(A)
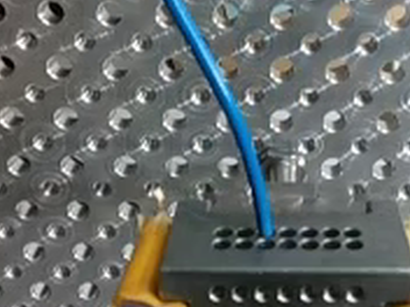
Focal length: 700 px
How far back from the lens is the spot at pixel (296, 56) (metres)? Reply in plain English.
I'd estimate 0.250 meters.
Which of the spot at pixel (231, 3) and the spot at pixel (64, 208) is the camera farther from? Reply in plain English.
The spot at pixel (64, 208), it's more distant.
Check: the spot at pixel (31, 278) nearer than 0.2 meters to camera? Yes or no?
No
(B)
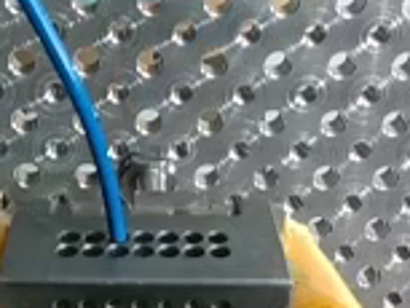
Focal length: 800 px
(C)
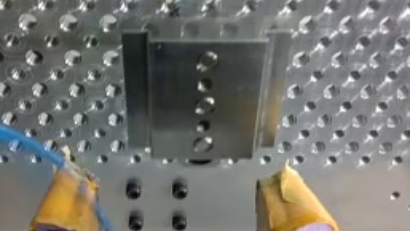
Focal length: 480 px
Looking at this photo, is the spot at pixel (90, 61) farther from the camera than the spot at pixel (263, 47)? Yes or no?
Yes
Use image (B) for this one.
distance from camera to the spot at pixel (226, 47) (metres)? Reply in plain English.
That's 0.253 meters.
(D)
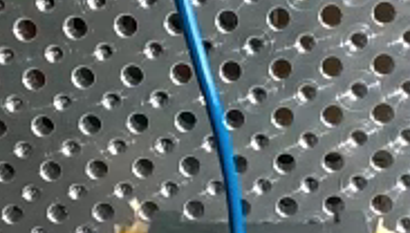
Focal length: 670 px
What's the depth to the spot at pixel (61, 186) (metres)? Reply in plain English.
0.294 meters, roughly.
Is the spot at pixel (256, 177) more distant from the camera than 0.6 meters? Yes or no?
No
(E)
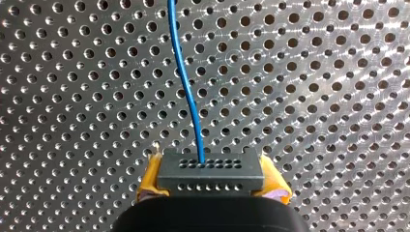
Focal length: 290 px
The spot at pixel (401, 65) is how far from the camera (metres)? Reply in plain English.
Somewhere near 0.252 meters.
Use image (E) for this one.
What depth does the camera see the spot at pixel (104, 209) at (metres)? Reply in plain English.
The depth is 0.322 meters.
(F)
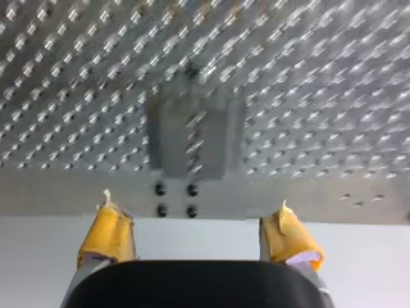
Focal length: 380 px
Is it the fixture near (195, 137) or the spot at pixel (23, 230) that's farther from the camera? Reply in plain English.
The spot at pixel (23, 230), by depth.
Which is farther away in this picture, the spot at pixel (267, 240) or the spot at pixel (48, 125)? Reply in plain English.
That would be the spot at pixel (48, 125).
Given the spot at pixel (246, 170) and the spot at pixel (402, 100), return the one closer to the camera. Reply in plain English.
Going with the spot at pixel (402, 100).
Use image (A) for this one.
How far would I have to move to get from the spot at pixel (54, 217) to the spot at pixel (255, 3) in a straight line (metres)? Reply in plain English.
0.120 meters
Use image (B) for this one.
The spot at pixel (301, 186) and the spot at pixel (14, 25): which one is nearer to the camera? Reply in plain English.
The spot at pixel (14, 25).
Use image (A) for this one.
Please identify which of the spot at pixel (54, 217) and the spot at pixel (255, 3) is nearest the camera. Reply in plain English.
The nearer one is the spot at pixel (255, 3).
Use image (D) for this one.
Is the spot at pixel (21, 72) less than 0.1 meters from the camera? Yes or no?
No
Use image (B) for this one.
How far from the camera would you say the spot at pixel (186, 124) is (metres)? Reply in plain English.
About 0.264 meters.
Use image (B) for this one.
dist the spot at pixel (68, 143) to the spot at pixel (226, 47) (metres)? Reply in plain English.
0.061 meters or so.
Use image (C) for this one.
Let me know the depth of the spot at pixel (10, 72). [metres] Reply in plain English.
The camera is 0.252 meters from the spot at pixel (10, 72).
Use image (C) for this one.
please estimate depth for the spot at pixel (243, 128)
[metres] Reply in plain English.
Roughly 0.149 meters.
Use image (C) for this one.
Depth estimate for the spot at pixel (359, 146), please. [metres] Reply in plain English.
Maybe 0.298 meters.
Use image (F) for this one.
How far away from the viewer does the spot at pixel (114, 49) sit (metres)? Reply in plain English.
Roughly 0.265 meters from the viewpoint.
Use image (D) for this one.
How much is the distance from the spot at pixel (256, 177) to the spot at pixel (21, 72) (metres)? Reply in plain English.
About 0.105 meters apart.
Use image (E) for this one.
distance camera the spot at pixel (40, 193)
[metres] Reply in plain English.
Roughly 0.320 meters.
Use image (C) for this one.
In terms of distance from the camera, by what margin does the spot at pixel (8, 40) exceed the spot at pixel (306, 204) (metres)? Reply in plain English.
Roughly 0.120 meters.
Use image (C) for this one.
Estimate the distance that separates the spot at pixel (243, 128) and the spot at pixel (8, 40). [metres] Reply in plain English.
My estimate is 0.152 meters.
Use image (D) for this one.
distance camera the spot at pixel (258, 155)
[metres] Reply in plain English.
Approximately 0.279 meters.
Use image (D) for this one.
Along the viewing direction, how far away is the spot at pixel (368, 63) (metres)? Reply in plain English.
It's about 0.262 meters away.
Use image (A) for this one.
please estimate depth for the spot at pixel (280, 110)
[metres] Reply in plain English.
Maybe 0.261 meters.
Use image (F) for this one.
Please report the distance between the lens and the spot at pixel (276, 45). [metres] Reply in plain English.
Approximately 0.264 meters.
